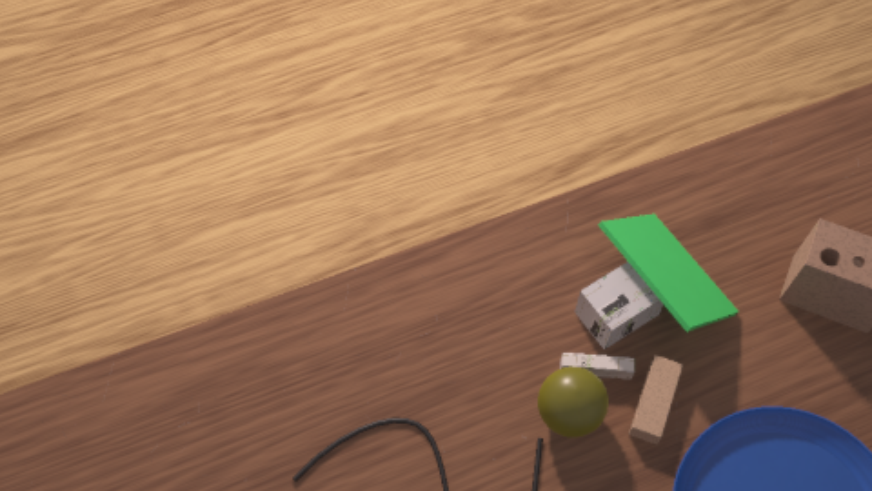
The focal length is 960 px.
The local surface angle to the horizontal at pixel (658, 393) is 0°.
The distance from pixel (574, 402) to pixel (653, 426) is 9.0 centimetres.
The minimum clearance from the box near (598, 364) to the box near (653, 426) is 1.4 centimetres.
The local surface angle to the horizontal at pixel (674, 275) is 37°.
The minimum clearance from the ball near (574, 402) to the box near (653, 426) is 2.9 centimetres.
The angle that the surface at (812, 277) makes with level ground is 89°.
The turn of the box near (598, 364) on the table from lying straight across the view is 5°.
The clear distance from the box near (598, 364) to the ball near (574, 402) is 0.9 centimetres.
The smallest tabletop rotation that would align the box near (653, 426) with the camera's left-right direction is 69°.
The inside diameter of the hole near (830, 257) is 2.0 centimetres.
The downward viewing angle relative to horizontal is 61°.
